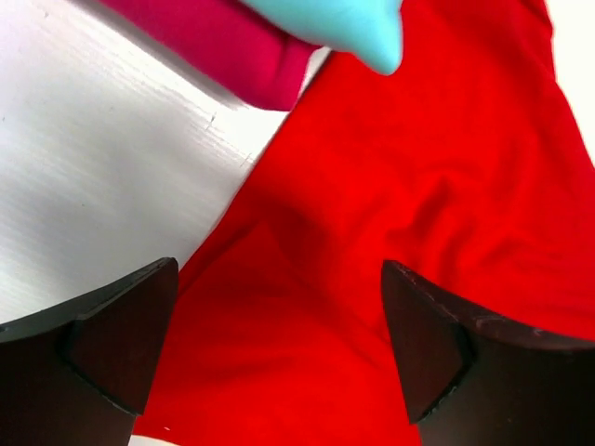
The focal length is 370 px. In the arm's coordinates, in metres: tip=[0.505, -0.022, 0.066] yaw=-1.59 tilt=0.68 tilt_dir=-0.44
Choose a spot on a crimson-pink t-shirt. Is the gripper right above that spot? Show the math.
Crimson-pink t-shirt: at (223, 46)
Where the gripper would land: (250, 232)
Error right in the picture ≈ -0.018 m
Error up in the picture ≈ 0.083 m
Picture right, in the arm's axes = (cos(yaw), sin(yaw)) = (cos(-1.59), sin(-1.59)) = (-0.019, -1.000)
Picture up, in the arm's axes = (-sin(yaw), cos(yaw)) = (1.000, -0.019)
Move = error right × picture right + error up × picture up = -0.018 × (-0.019, -1.000) + 0.083 × (1.000, -0.019) = (0.083, 0.016) m
Goal = tip + move = (0.505, -0.022) + (0.083, 0.016) = (0.588, -0.006) m
Distance to move = √(0.083² + 0.016²) = 0.085 m
Lined up (within 0.02 m)? 0.085 ≥ 0.02, so no
